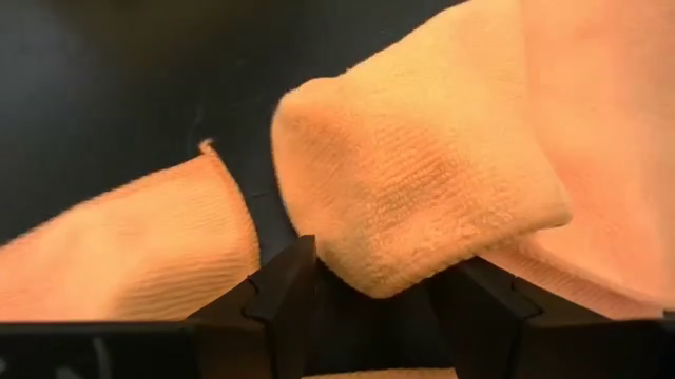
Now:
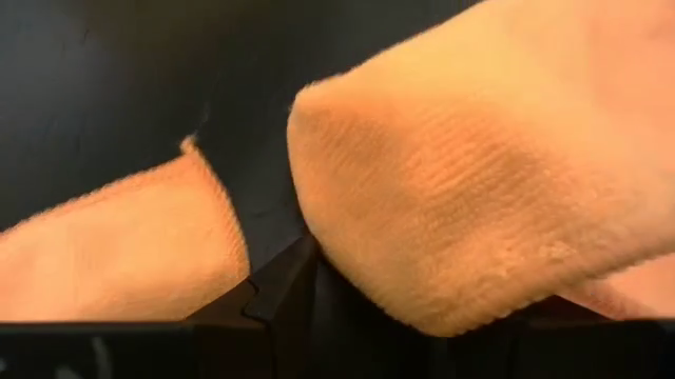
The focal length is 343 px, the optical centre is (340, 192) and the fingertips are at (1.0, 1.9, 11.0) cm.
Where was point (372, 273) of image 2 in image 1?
[335, 247]
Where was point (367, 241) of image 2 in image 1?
[332, 222]
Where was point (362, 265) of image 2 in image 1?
[327, 242]
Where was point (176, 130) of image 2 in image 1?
[175, 130]
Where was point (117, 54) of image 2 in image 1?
[115, 63]
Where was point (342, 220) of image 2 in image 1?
[314, 205]
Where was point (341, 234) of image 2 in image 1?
[312, 216]
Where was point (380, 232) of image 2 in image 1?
[342, 214]
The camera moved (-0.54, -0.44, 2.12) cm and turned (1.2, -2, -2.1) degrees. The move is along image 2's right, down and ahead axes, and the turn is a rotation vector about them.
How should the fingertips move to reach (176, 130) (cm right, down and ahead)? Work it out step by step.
Match in image 1: (175, 130)
Lens distortion: small, but there's too little parallax to triangulate reliably
Depth by eye ≈ 13.0 cm
Right of the camera = (x - centre x) × depth / focal length = (176 - 340) × 13.0 / 343 = -6.2 cm
Down from the camera = (y - centre y) × depth / focal length = (130 - 192) × 13.0 / 343 = -2.3 cm
Offset = (right, down, depth) - fingertips = (-6.2, -2.3, 13.0) - (1.0, 1.9, 11.0) = (-7.2, -4.2, 2.0) cm
Between the fingers? no
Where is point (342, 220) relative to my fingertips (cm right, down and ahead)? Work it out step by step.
Match in image 1: (314, 205)
Lens distortion: small
Without the rotation = (314, 205) rotated by (-1.2, 2, 2.1) degrees = (325, 211)
Disparity in x = 325 - 342 = -17 px
Pixels from centre = 325 - 340 = -15 px
Depth = (focal length × move right - pixels from centre × move ahead) / disparity = (343 × (-0.54) - (-15) × 2.12) / (-17) = (-185.22 - (-31.8)) / (-17) = -153.42 / (-17) = 9.0 cm
Right of the camera = (x - centre x) × depth / focal length = (342 - 340) × 9.0 / 343 = 0.1 cm
Down from the camera = (y - centre y) × depth / focal length = (220 - 192) × 9.0 / 343 = 0.7 cm
Offset = (right, down, depth) - fingertips = (0.1, 0.7, 9.0) - (1.0, 1.9, 11.0) = (-0.9, -1.2, -2.0) cm
Between the fingers? maybe
